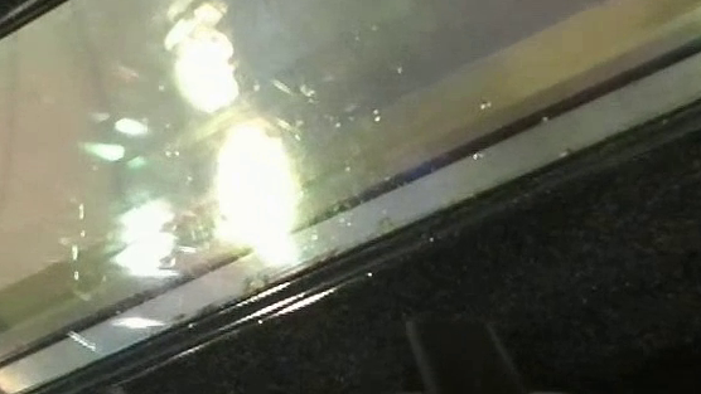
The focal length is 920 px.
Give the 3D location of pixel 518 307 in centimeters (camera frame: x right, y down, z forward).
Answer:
(6.4, 4.3, 35.7)

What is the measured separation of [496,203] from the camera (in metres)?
0.325

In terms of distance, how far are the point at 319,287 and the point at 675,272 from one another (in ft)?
0.437

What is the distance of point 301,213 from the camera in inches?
13.97

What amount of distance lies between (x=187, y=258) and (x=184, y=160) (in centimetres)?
3.9

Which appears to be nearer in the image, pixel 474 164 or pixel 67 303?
pixel 474 164

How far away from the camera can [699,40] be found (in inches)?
12.98

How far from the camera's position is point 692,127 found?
313 millimetres

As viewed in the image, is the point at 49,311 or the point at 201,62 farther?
the point at 49,311

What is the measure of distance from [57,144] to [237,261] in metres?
0.083

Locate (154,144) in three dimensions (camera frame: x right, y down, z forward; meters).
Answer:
(-0.077, -0.020, 0.359)

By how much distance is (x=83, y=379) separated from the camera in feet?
1.185

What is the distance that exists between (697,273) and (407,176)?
0.378 feet

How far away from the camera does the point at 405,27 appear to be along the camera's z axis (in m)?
0.345

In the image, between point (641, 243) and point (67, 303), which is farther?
point (67, 303)

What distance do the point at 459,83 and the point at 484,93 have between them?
11 mm

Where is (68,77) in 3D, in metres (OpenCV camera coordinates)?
(-0.103, -0.044, 0.337)

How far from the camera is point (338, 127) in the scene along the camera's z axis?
14.27 inches

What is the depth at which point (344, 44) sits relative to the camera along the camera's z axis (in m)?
0.347

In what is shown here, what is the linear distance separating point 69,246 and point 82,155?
0.046 meters

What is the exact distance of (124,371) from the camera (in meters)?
0.359
